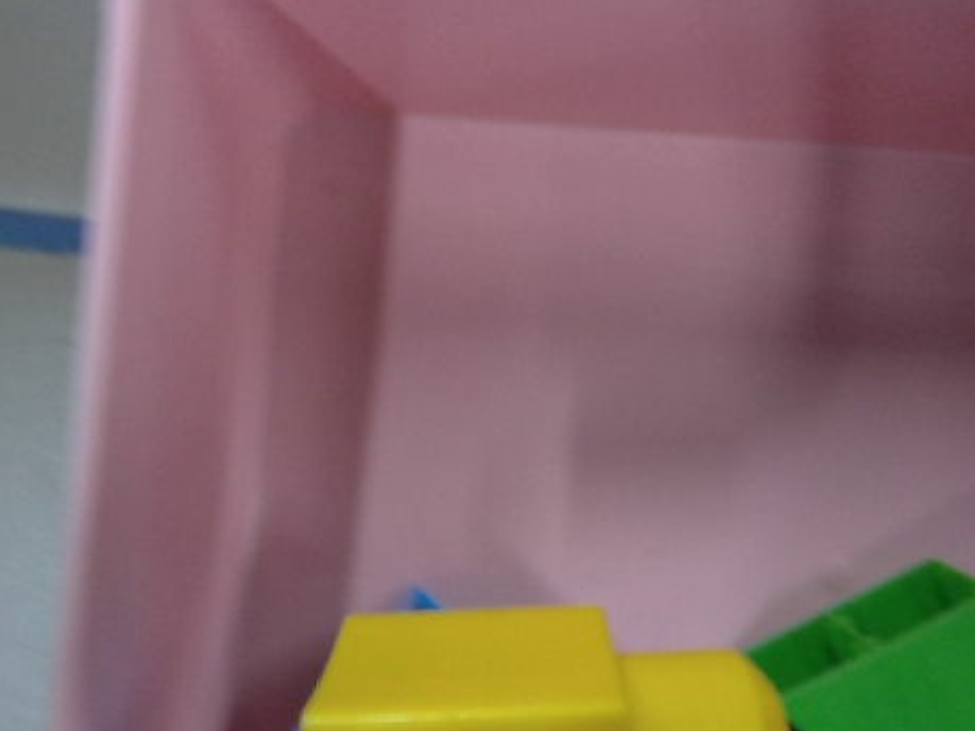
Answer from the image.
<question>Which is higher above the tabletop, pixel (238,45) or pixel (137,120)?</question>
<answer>Pixel (137,120).</answer>
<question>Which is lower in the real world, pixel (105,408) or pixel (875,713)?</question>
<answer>Pixel (875,713).</answer>
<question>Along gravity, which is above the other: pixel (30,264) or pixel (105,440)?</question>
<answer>Pixel (105,440).</answer>
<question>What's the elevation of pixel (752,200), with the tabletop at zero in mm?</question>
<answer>0 mm.</answer>
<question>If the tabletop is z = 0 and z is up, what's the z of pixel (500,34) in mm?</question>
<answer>50 mm.</answer>
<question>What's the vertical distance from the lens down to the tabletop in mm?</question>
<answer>255 mm.</answer>
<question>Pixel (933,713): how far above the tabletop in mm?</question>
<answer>40 mm.</answer>
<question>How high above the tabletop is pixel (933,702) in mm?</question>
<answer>40 mm.</answer>
